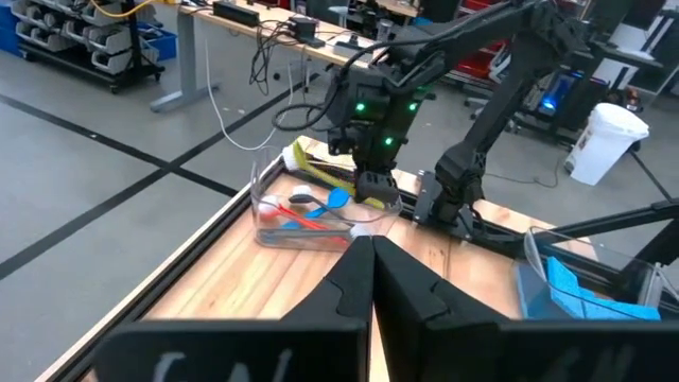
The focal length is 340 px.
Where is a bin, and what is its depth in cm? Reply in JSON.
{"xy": [616, 127], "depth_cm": 287.8}
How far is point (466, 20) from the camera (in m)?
0.458
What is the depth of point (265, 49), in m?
1.881
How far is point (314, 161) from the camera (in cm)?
80.3
